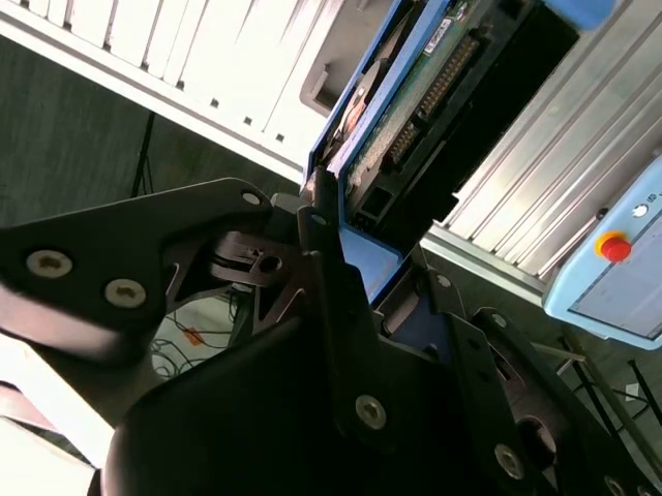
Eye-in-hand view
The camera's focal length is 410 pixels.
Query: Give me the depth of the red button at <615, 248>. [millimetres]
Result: 476 millimetres.
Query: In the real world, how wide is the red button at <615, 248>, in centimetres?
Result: 3.7 centimetres.
